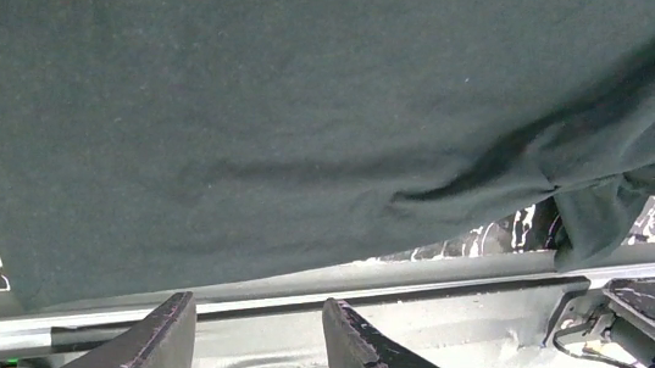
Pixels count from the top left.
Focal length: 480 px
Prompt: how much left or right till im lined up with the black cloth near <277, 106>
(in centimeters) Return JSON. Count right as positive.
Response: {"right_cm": 0.8}

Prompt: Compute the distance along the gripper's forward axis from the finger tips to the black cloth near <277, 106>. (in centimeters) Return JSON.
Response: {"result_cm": 17.8}

